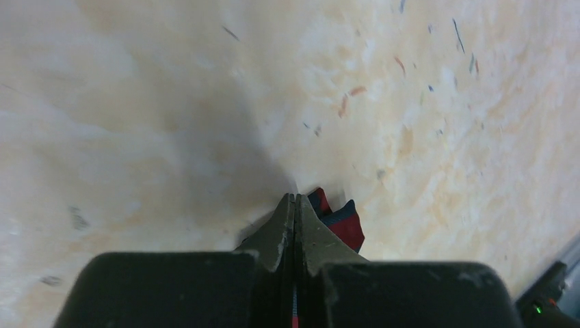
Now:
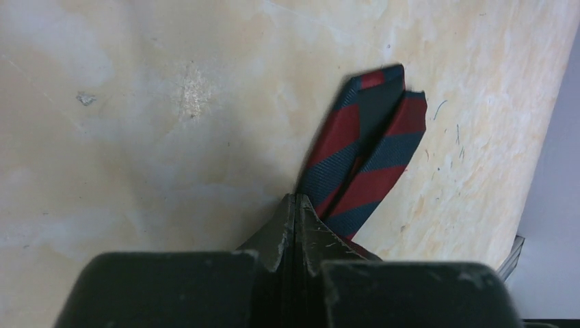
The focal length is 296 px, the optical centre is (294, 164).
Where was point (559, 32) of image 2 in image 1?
out of view
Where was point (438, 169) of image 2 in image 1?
[429, 87]
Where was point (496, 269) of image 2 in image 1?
[578, 231]
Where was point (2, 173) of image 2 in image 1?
out of view
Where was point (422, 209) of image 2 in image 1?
[412, 146]
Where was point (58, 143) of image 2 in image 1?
out of view
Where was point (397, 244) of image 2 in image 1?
[377, 196]
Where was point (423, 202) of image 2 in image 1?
[412, 136]
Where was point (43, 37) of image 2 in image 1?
out of view
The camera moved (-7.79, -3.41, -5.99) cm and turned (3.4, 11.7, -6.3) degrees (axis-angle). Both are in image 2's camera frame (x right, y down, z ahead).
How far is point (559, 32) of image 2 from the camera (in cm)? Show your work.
Match in image 1: out of view, so can't triangulate
Depth by eye ≈ 39.2 cm
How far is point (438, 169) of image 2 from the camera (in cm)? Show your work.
Match in image 1: (429, 87)
Lens distortion: small
Corrected for the turn = (429, 87) rotated by (-3.4, -11.7, 6.3) degrees = (366, 121)
Parallax in x = 366 - 438 = -72 px
Pixels from centre = 366 - 294 = 72 px
Depth = (focal length × move right - pixels from centre × move ahead) / parallax = (296 × (-7.79) - 72 × (-5.99)) / (-72) = (-2305.84 - (-431.28)) / (-72) = -1874.56 / (-72) = 26.0 cm
